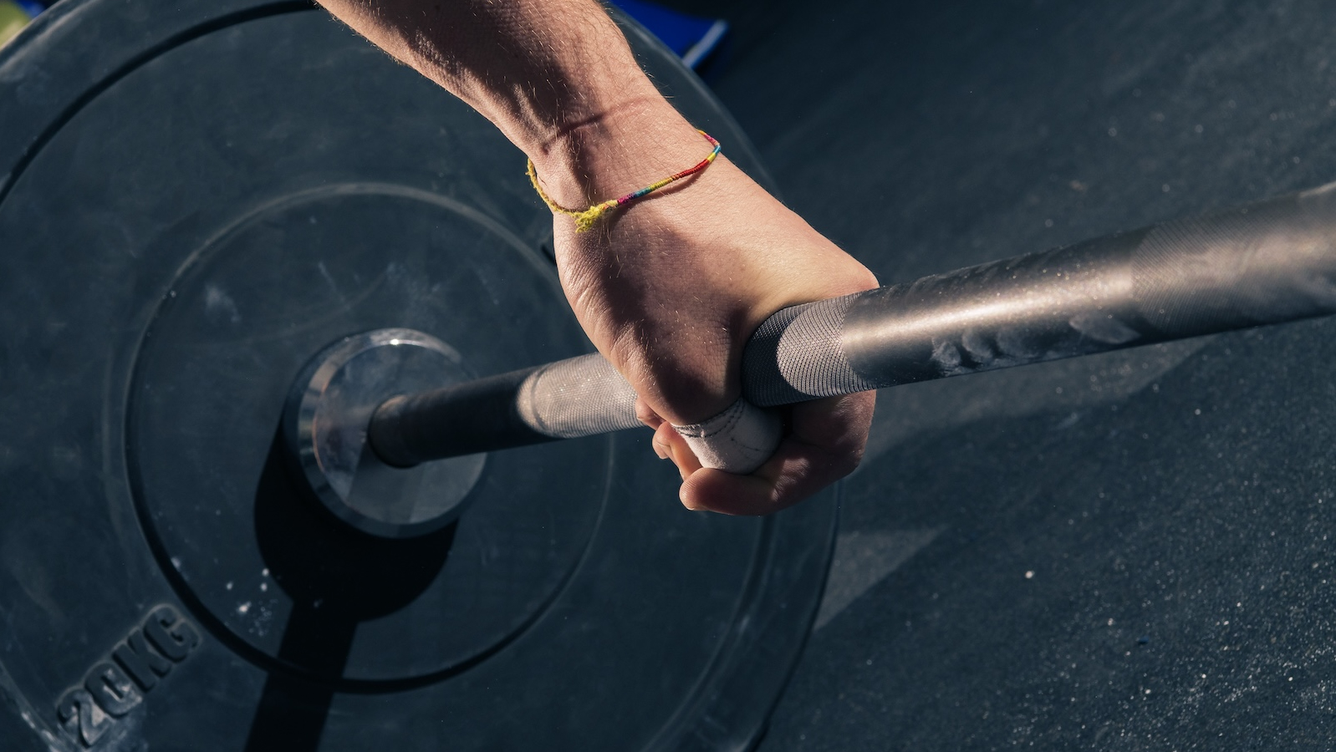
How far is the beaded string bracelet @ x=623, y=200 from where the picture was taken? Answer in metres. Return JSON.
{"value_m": 0.488}

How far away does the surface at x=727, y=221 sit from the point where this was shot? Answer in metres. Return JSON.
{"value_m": 0.494}

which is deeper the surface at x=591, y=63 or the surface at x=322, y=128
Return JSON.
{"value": "surface at x=322, y=128"}

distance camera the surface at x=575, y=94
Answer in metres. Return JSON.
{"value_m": 0.485}

